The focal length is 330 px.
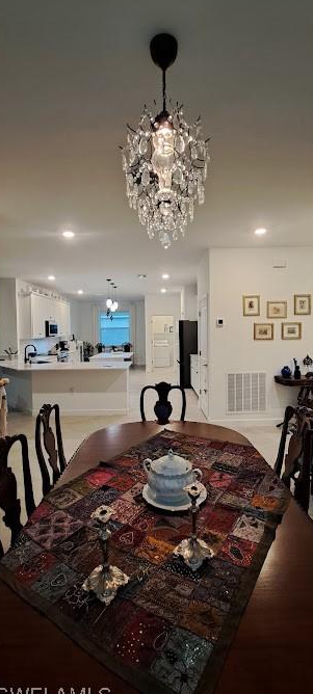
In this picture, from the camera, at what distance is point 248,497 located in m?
1.39

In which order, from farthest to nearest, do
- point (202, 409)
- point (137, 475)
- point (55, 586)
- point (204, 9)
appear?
1. point (202, 409)
2. point (137, 475)
3. point (204, 9)
4. point (55, 586)

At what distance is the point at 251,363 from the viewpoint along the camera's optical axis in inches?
188

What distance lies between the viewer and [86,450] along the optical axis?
1975 mm

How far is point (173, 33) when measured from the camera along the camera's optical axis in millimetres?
1274

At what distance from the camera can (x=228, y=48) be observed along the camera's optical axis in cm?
135

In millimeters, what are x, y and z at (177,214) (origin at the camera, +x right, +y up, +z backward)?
(142, 903, -2199)

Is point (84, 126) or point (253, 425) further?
point (253, 425)

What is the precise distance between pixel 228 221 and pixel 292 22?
2.31 metres

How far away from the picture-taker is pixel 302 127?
6.20ft

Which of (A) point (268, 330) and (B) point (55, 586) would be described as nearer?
(B) point (55, 586)

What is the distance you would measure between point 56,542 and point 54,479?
0.78 meters

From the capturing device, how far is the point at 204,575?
961 mm

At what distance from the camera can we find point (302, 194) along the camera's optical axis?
2855 mm

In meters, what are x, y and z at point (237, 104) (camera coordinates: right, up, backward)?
(0.43, 1.29, -1.70)

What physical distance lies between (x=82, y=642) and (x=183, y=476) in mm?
665

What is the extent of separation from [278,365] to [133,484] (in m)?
3.78

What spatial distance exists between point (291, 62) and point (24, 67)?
3.97 ft

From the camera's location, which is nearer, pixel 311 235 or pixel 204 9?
pixel 204 9

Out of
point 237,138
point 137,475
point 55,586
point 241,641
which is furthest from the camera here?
point 237,138

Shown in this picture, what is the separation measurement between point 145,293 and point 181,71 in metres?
8.64

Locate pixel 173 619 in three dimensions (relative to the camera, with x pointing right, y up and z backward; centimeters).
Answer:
(4, -67, -82)

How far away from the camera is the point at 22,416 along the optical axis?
550 cm
